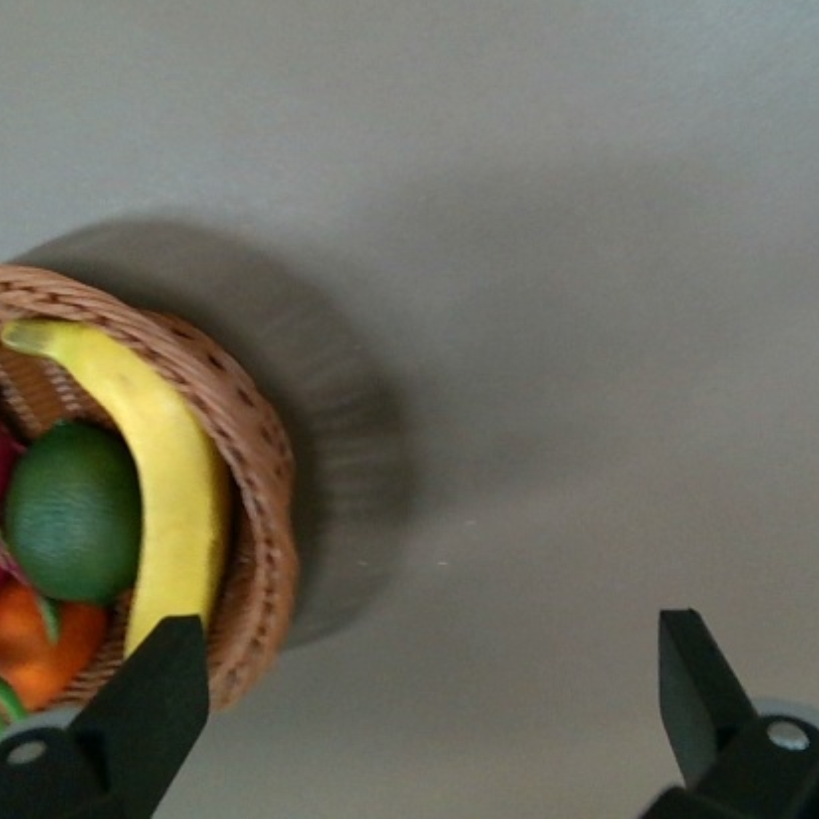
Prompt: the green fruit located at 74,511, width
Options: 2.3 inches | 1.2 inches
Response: 2.3 inches

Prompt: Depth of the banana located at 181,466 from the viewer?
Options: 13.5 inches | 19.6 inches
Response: 13.5 inches

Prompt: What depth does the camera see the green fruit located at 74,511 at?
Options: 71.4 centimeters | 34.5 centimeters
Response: 34.5 centimeters

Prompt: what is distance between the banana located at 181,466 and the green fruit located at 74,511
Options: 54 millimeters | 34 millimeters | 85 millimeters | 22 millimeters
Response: 54 millimeters

